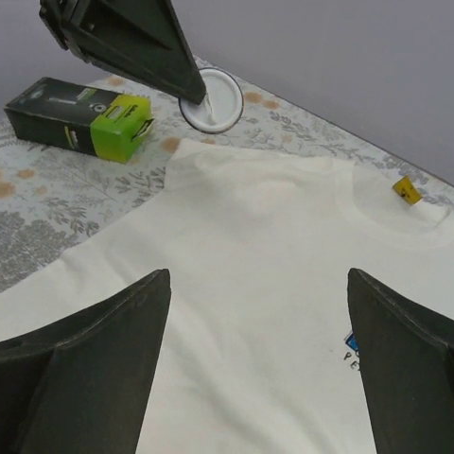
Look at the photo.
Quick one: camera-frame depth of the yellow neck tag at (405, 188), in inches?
20.1 inches

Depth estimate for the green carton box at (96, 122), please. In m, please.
0.521 meters

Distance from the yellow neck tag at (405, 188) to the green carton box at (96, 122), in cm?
44.2 centimeters

